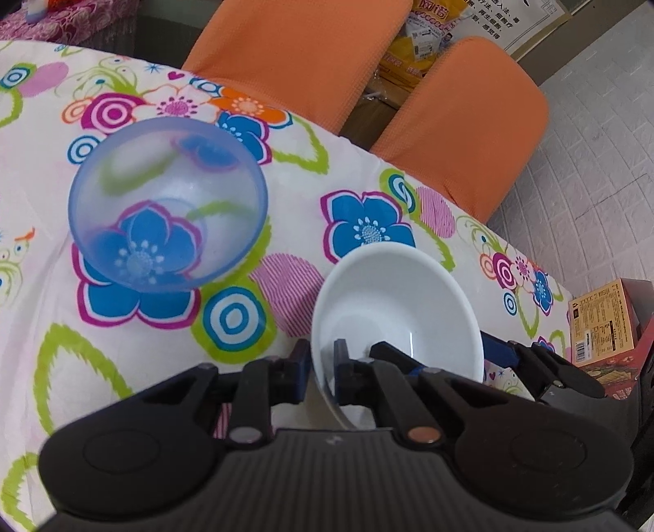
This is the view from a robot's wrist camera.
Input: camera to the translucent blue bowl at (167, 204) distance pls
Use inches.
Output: 6.4 inches
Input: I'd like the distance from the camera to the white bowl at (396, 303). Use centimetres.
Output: 18.6 centimetres
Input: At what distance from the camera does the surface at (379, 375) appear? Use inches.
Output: 3.6 inches
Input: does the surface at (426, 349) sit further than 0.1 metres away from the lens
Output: yes
